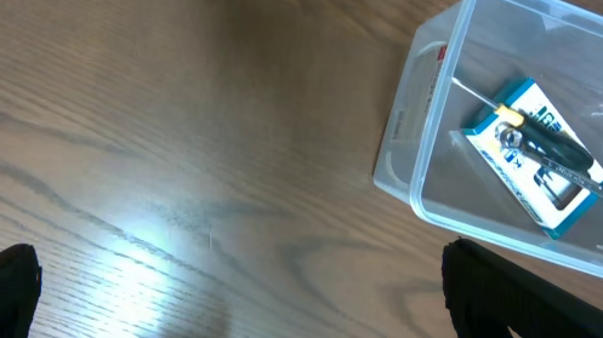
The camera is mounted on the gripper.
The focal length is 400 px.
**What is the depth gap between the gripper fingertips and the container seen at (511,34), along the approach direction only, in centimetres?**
30.4 cm.

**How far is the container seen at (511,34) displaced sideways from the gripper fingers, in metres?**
Right: 0.247 m.

